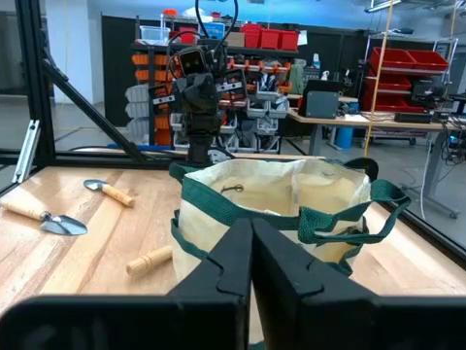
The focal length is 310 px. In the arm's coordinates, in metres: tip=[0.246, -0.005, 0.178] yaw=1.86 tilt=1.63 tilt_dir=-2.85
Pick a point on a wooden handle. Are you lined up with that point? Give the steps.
Wooden handle: pixel (158, 257)
Going straight down, the gripper lands: below the image
Offset right in the image ~ -0.076 m
Offset up in the image ~ 0.248 m
Image right, in the arm's axes = (cos(yaw), sin(yaw)) = (cos(1.86), sin(1.86)) = (-0.285, 0.958)
Image up, in the arm's axes = (-sin(yaw), cos(yaw)) = (-0.958, -0.285)
Move = offset right * image right + offset up * image up = -0.076 * (-0.285, 0.958) + 0.248 * (-0.958, -0.285) = (-0.216, -0.143) m
Target = tip + move = (0.246, -0.005) + (-0.216, -0.143) = (0.030, -0.148) m
Length of the move = sqrt((-0.216)**2 + (-0.143)**2) = 0.259 m
Lined up (within 0.02 m)? 0.259 >= 0.02, so no
